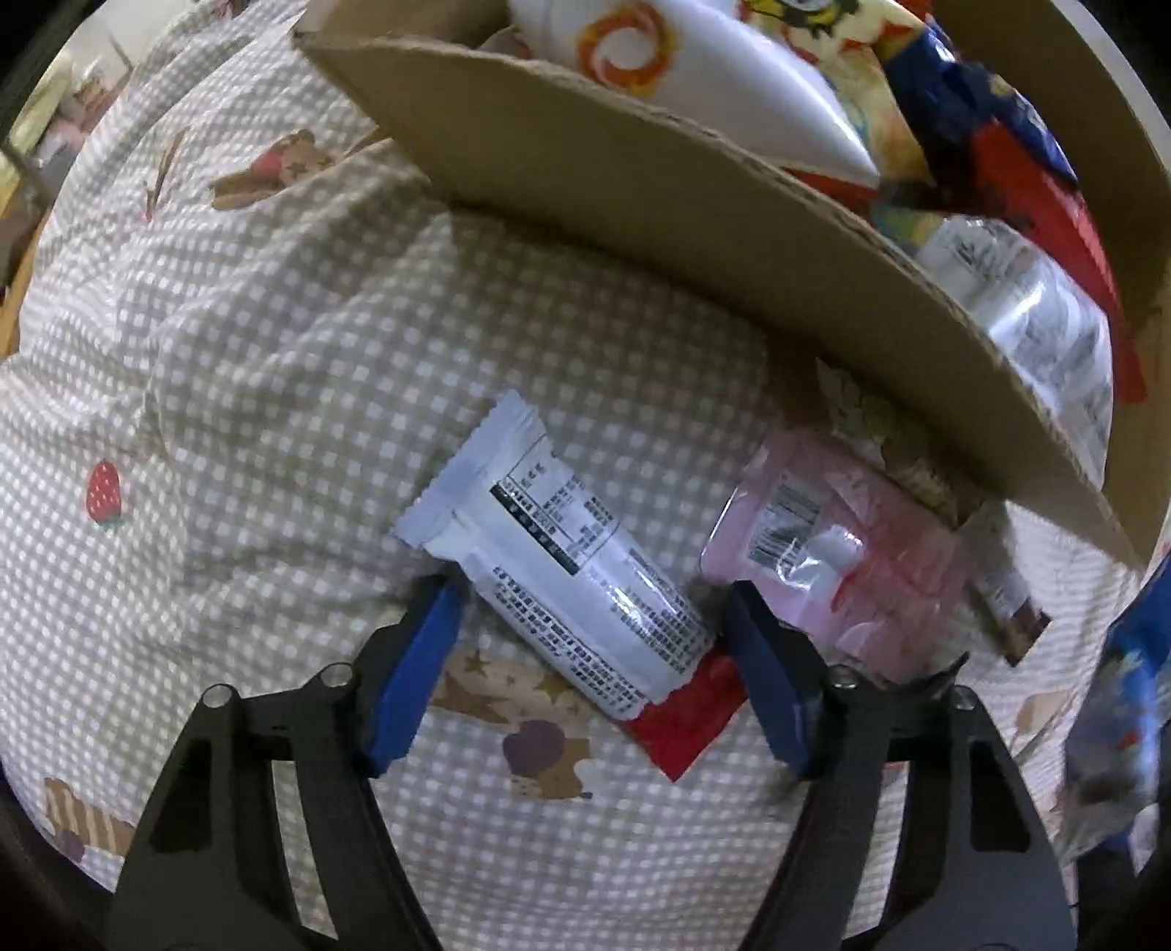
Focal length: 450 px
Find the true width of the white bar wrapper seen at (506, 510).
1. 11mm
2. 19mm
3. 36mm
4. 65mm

3

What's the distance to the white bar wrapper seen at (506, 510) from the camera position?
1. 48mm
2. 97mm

2

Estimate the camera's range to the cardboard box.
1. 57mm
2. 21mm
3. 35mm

1

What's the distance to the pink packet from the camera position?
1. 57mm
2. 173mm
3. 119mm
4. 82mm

3

